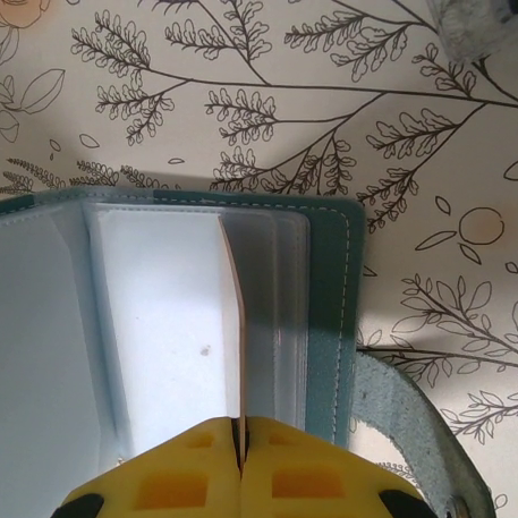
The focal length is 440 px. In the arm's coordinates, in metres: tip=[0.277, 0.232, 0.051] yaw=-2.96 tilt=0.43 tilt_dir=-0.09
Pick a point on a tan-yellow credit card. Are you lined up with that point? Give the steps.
Tan-yellow credit card: at (236, 329)
Going straight down, the gripper lands at: (287, 363)
Gap right in the image: about -0.014 m
Gap up in the image: about 0.010 m
Image right, in the arm's axes = (cos(yaw), sin(yaw)) = (cos(-2.96), sin(-2.96)) = (-0.984, -0.181)
Image up, in the arm's axes = (-sin(yaw), cos(yaw)) = (0.181, -0.984)
Move = gap right * image right + gap up * image up = -0.014 * (-0.984, -0.181) + 0.010 * (0.181, -0.984) = (0.016, -0.007) m
New position = tip + move = (0.277, 0.232) + (0.016, -0.007) = (0.293, 0.225) m
Length of the move = sqrt(0.016^2 + (-0.007)^2) = 0.017 m
Lined up (within 0.02 m)? 0.017 < 0.02, so yes
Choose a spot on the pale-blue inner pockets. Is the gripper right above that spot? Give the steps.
Pale-blue inner pockets: at (27, 340)
Going straight down, the gripper lands at: (287, 363)
Gap right in the image: about -0.065 m
Gap up in the image: about 0.009 m
Image right, in the arm's axes = (cos(yaw), sin(yaw)) = (cos(-2.96), sin(-2.96)) = (-0.984, -0.181)
Image up, in the arm's axes = (-sin(yaw), cos(yaw)) = (0.181, -0.984)
Move = gap right * image right + gap up * image up = -0.065 * (-0.984, -0.181) + 0.009 * (0.181, -0.984) = (0.066, 0.003) m
New position = tip + move = (0.277, 0.232) + (0.066, 0.003) = (0.343, 0.235) m
Length of the move = sqrt(0.066^2 + 0.003^2) = 0.066 m
Lined up (within 0.02 m)? 0.066 >= 0.02, so no
